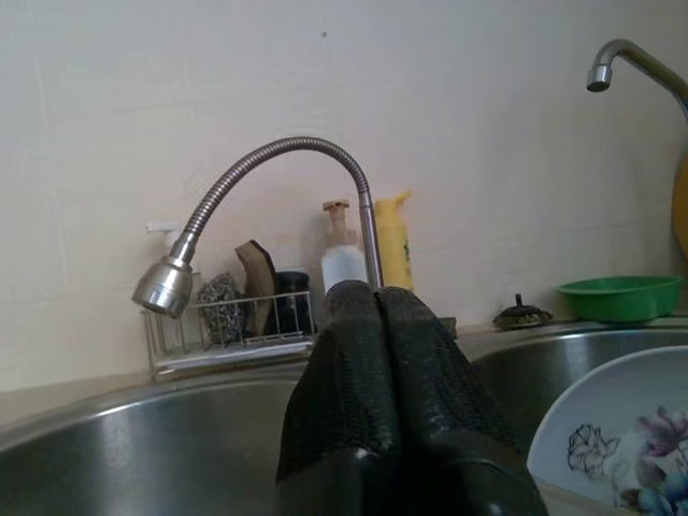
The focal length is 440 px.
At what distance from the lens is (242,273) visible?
57.5 cm

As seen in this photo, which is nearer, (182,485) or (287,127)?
(182,485)

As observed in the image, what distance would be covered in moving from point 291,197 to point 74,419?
1.165 feet

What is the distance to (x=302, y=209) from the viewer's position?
0.598 m

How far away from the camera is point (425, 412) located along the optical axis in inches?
2.34

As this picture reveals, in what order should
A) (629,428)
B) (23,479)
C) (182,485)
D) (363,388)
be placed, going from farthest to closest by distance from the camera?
1. (182,485)
2. (23,479)
3. (629,428)
4. (363,388)

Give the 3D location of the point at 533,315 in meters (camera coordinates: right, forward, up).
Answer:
(0.254, 0.584, -0.079)

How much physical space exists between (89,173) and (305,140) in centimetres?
32.0

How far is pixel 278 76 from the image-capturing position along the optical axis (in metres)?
0.598

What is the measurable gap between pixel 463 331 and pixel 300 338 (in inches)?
9.08

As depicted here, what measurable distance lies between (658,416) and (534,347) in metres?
0.269

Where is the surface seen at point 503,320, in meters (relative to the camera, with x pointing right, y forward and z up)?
(0.217, 0.593, -0.088)

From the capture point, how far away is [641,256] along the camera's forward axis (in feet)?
2.230

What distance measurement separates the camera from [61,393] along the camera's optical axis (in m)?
0.523

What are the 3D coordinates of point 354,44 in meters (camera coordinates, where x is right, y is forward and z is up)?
(0.013, 0.610, 0.298)

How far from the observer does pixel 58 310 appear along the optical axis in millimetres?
570

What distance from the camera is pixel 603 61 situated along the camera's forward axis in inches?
18.54

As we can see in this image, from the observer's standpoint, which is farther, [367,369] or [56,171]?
[56,171]

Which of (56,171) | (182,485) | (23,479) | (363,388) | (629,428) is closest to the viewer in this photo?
(363,388)

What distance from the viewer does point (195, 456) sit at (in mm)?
470

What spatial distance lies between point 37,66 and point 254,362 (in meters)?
0.477

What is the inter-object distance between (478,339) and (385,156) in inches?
10.91

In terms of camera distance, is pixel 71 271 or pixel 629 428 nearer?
pixel 629 428
